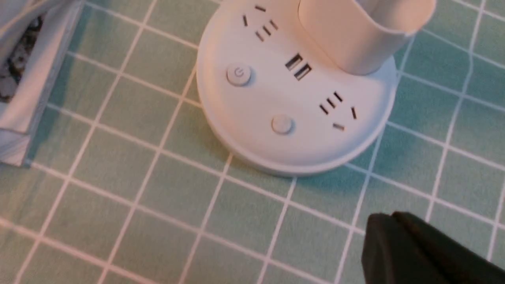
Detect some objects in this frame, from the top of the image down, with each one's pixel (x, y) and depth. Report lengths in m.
- white round electronic device: [268, 91], 0.229 m
- white tray: [20, 118], 0.238 m

